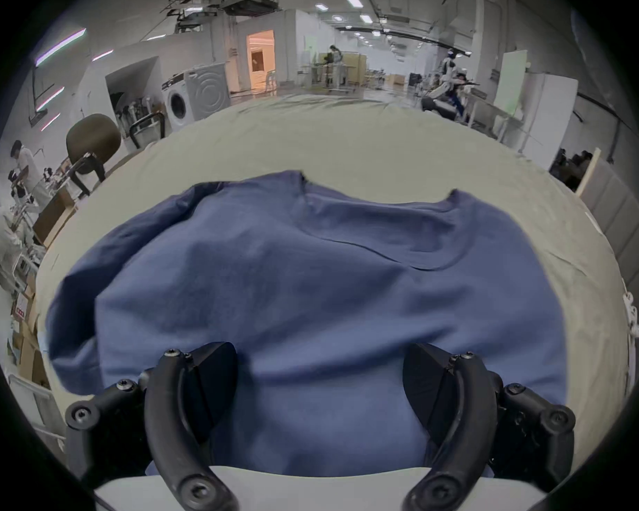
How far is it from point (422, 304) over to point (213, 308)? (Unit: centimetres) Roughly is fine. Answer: 16 cm
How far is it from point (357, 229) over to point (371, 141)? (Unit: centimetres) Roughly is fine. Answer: 20 cm
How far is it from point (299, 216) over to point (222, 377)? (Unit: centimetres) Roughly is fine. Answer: 15 cm
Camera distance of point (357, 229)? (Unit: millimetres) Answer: 172 mm
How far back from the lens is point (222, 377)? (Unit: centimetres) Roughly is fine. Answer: 10 cm
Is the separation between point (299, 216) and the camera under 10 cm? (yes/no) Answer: no
